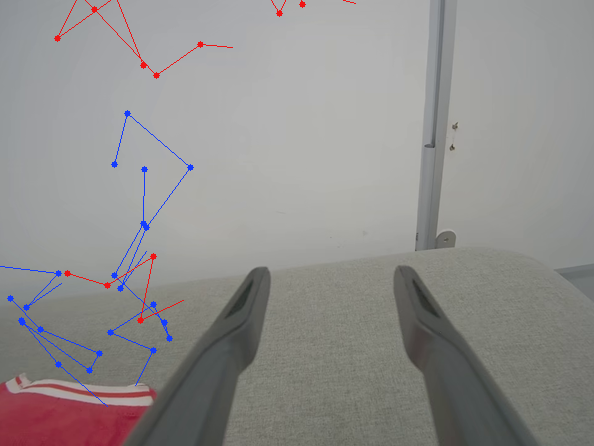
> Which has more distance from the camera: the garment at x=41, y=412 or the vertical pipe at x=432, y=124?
vertical pipe
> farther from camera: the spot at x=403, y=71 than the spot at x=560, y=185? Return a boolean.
false
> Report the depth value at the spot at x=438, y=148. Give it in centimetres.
55.4
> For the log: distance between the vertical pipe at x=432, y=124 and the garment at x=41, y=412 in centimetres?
60.4
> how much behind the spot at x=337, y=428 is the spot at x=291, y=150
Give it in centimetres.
27.1
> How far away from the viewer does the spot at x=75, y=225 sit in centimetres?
54.6
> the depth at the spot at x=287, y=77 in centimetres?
45.4
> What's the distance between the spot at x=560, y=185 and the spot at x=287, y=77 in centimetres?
60.0
